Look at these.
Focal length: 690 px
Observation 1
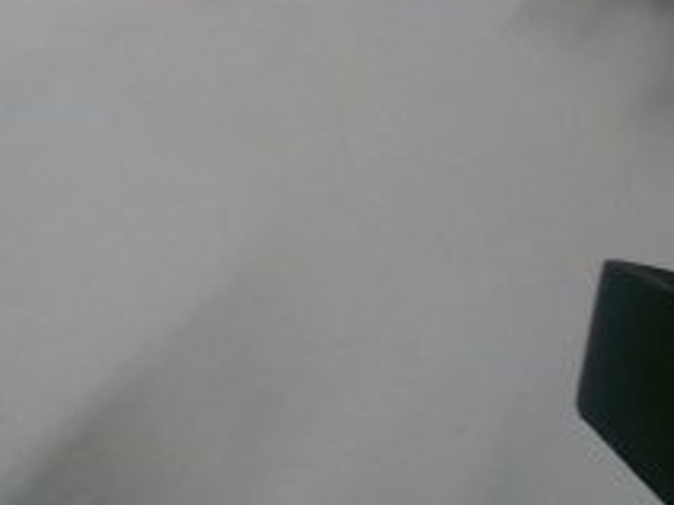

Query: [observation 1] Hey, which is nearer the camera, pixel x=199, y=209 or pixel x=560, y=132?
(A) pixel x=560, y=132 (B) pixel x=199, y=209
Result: B
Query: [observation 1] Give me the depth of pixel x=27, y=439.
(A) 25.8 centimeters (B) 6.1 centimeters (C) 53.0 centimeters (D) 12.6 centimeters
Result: D
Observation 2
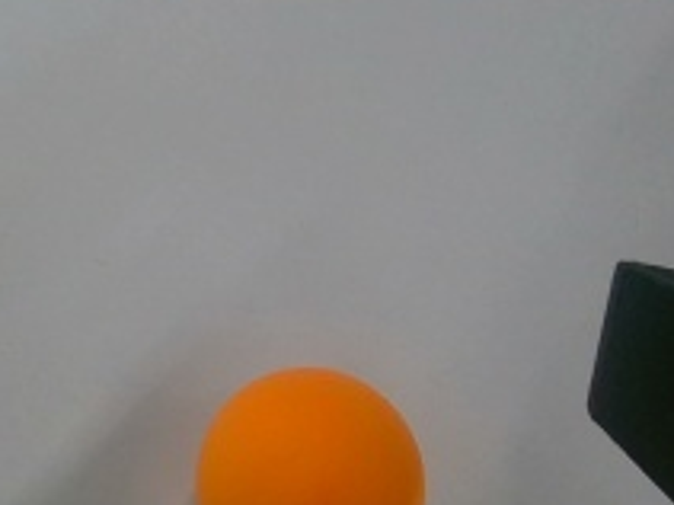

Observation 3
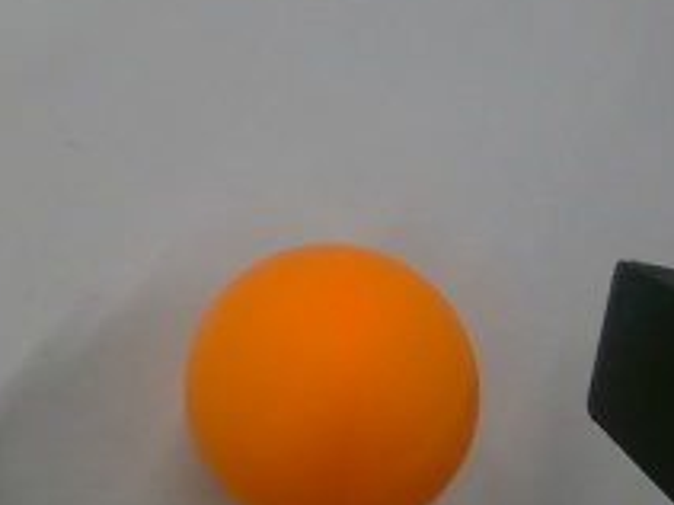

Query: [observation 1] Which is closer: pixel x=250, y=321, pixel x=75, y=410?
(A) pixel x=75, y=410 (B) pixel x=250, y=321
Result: A
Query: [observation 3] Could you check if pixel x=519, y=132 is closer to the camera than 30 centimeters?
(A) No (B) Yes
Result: B
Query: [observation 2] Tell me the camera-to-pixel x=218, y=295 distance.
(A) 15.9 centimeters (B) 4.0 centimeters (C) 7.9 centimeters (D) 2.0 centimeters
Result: A
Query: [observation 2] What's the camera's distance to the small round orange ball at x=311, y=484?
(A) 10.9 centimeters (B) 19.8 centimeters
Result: A
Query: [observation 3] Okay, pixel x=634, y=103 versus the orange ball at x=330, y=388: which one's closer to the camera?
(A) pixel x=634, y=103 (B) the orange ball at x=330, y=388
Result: B
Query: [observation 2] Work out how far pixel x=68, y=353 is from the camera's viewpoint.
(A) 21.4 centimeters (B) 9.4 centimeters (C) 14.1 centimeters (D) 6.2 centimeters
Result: C
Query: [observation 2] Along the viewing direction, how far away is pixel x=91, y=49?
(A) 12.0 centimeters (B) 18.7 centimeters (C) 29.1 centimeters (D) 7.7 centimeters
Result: B
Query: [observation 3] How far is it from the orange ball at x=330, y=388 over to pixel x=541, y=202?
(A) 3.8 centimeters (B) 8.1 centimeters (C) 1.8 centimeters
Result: B
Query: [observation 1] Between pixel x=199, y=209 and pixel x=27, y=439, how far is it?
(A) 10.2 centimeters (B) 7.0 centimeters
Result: B
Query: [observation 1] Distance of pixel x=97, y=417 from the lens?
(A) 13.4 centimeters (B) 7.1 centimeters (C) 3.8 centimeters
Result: A
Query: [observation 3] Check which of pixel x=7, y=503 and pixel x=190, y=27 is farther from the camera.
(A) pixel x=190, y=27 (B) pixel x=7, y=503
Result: A
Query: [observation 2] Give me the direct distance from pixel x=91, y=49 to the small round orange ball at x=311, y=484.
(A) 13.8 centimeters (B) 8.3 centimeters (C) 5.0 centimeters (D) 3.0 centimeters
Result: A
